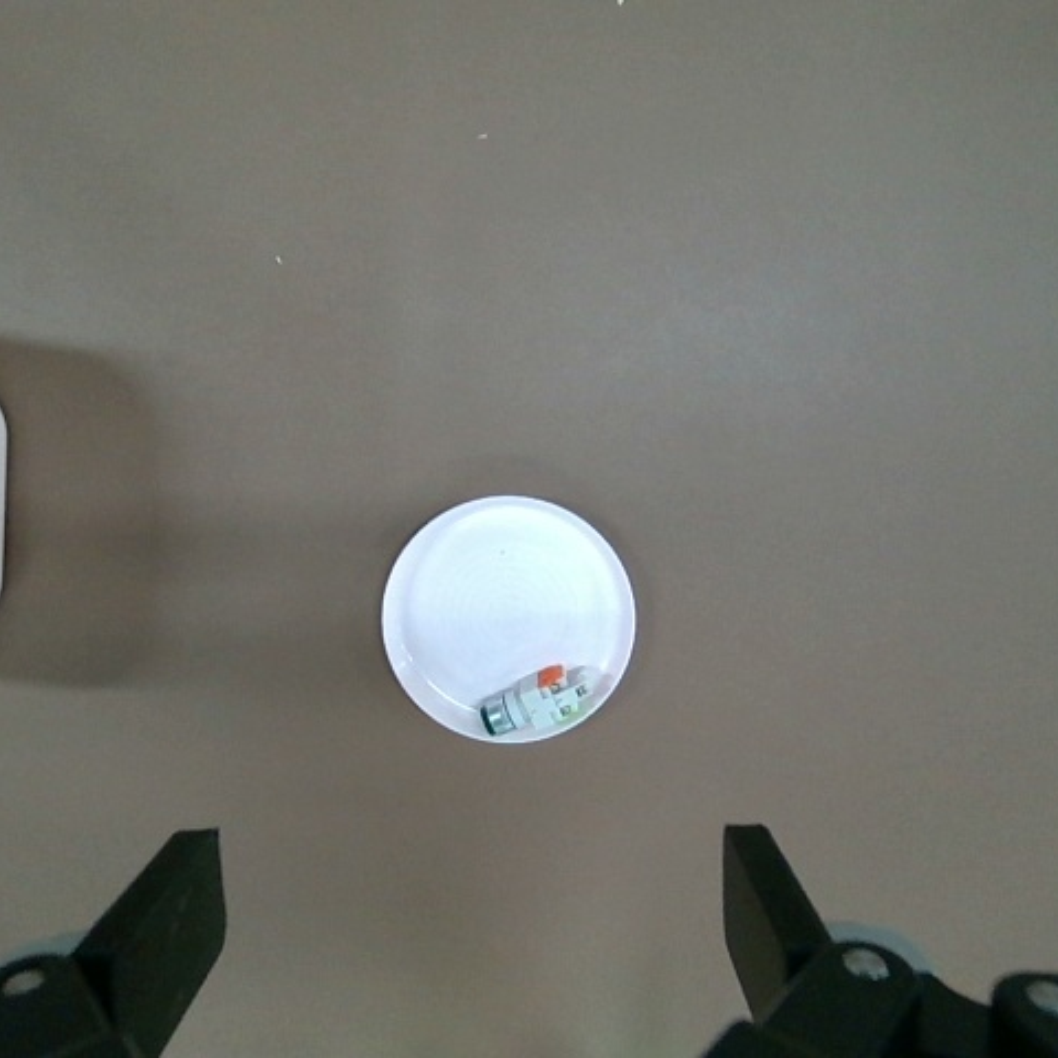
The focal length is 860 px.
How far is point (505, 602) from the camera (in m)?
0.629
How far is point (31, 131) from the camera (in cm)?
59.5
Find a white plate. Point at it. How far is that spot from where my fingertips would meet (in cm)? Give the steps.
Where the fingertips would meet: at (473, 843), depth ≈ 16.4 cm
White plate: at (508, 589), depth ≈ 62.7 cm
Forward = object depth − fingertip depth = 62.7 − 16.4 = 46.3 cm
Right of the fingertips ≈ -0.5 cm
Down from the fingertips ≈ -1.8 cm
Distance = √(forward² + right² + down²) = √(46.3² + (-0.5)² + (-1.8)²) = 46.3 cm
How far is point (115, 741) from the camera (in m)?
0.656
